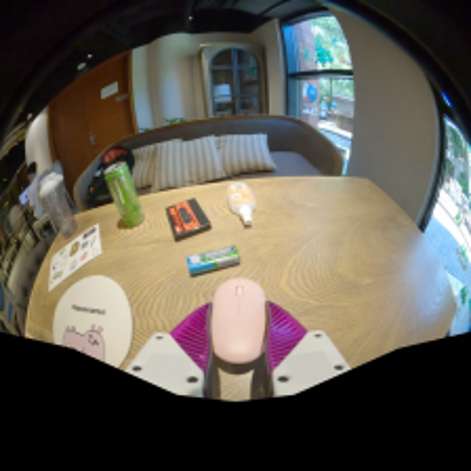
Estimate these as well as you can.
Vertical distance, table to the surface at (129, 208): 2.0 in.
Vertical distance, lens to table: 9.2 in.
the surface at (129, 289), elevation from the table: 0.0 in.
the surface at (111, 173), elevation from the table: 5.6 in.
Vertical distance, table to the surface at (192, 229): 0.6 in.
